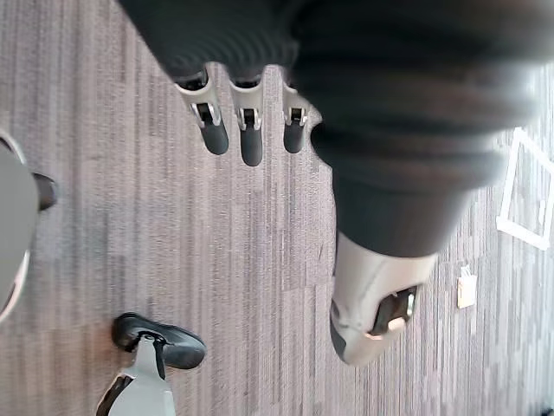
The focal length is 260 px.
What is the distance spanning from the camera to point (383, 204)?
63 mm

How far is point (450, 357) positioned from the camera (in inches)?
44.76

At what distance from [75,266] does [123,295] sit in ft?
0.336

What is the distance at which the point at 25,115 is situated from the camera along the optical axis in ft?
1.500

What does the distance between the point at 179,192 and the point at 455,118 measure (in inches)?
23.14

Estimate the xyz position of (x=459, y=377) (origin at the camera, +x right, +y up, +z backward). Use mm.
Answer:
(790, -737, -1182)

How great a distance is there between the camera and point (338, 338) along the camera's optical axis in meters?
0.105

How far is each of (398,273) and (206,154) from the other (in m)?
0.583

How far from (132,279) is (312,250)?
17.54 inches

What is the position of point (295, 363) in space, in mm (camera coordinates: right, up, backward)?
(32, -422, -741)

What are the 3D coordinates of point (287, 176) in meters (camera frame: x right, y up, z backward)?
(0.010, 0.101, -0.703)

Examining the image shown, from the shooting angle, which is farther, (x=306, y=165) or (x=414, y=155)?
(x=306, y=165)

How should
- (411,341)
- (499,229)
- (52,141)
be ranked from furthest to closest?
(499,229), (411,341), (52,141)

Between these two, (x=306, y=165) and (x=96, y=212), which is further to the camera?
(x=306, y=165)

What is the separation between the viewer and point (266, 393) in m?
0.699

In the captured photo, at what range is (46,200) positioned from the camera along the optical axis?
465 mm

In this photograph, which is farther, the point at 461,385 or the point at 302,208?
the point at 461,385

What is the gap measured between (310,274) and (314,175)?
11.12 inches

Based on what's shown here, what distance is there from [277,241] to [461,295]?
3.213 ft

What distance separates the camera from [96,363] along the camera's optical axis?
521 millimetres

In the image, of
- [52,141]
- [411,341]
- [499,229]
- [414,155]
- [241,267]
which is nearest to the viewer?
[414,155]

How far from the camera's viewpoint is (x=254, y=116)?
0.153 meters

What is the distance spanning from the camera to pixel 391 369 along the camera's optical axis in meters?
0.942
